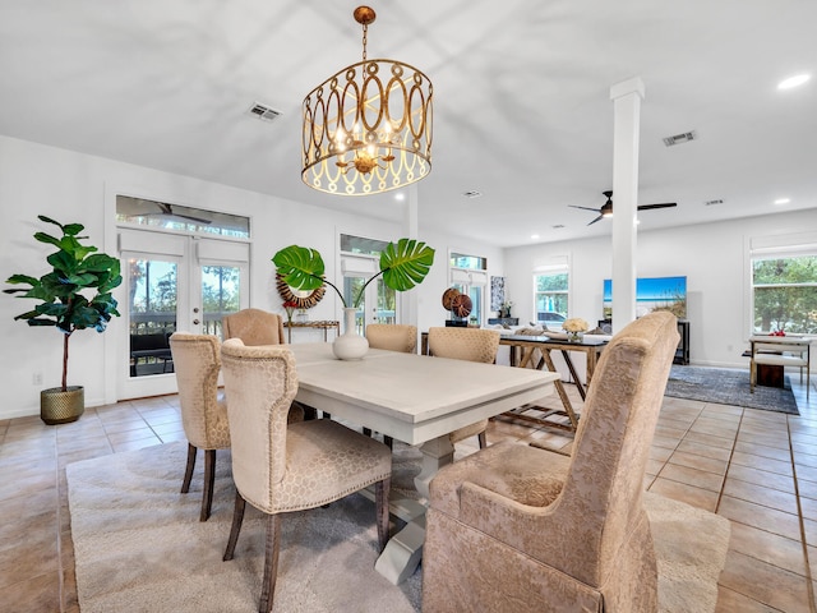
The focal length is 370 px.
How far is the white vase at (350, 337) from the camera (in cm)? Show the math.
Edge pixels: (350, 307), (350, 360)
True size ≈ 31.6 cm
Size in the image = 360 - 307 = 53 px
Distance = focal length * true size / size in the image = 370 * 31.6 / 53 = 220.6 cm
